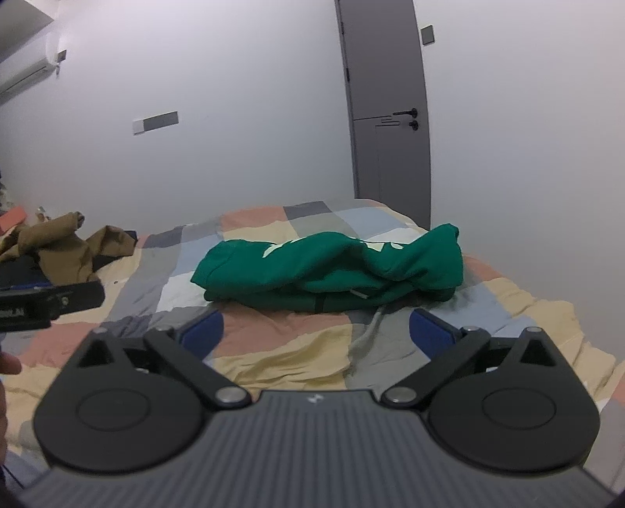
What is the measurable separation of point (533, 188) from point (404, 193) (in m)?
0.893

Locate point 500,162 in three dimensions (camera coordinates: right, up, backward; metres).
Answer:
(0.698, 0.300, -0.909)

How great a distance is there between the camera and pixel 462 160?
1113 mm

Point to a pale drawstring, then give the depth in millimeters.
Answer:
[371,328], 424 millimeters

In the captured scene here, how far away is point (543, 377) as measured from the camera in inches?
1.93

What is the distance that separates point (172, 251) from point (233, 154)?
1.280m

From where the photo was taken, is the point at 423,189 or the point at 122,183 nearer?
the point at 423,189

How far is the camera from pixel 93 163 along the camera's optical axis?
160.5 cm

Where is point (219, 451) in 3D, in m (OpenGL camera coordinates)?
(-0.017, -0.036, -0.039)

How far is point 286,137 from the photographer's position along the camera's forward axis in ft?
6.705

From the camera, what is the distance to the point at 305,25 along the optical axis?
1784 millimetres

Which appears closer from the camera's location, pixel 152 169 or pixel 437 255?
pixel 437 255

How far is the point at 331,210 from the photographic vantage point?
1.054 metres

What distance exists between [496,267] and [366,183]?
4.102ft

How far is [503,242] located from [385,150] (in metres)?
0.998

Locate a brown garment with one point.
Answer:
(59, 250)

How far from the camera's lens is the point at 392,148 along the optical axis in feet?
5.427

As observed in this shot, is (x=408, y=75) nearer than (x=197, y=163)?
Yes

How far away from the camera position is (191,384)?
0.059 metres
